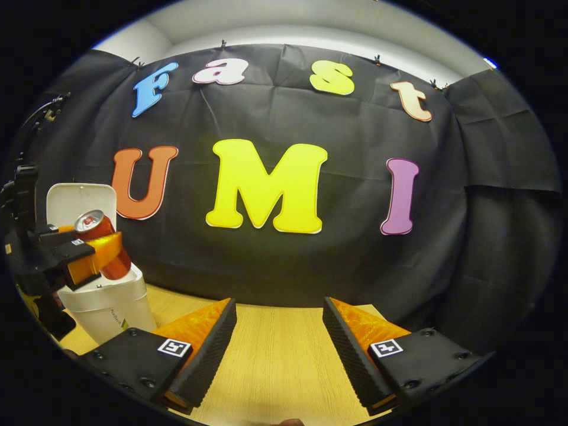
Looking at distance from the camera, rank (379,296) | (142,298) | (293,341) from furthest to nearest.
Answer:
(379,296)
(293,341)
(142,298)

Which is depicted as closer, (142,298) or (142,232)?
(142,298)

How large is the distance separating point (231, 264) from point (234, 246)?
0.077m

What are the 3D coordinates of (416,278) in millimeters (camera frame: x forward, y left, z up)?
(648, -602, -329)

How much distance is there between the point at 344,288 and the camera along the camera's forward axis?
25.58 inches

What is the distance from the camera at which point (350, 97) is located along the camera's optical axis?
24.35 inches

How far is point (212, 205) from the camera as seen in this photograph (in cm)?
59.7

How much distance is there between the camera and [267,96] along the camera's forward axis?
0.605 metres

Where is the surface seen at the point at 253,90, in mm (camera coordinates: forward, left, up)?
(602, 120, 566)

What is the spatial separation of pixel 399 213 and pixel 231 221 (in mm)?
607

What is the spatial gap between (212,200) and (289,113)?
453mm

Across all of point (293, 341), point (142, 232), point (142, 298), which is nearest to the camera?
point (142, 298)

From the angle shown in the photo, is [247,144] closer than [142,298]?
No

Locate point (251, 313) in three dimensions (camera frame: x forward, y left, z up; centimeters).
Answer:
(59.8, 12.1, -42.1)

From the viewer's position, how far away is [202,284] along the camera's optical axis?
61.7cm

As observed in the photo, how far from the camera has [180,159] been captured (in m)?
0.584

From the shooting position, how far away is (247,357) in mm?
362

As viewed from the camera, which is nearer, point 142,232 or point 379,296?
point 142,232

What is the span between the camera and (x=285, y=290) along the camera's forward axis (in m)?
0.641

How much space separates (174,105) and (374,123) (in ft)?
2.758

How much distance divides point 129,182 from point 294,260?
74.6 cm

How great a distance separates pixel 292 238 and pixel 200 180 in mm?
388

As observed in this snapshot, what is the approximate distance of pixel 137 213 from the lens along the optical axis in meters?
0.571
